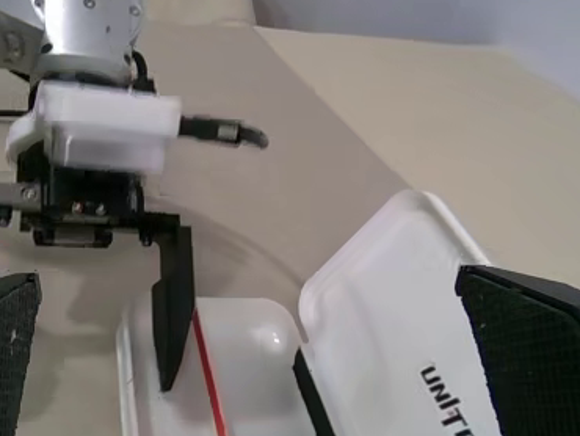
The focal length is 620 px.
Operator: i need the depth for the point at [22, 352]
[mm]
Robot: 89
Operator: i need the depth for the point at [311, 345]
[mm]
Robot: 298
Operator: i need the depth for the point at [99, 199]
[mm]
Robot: 246
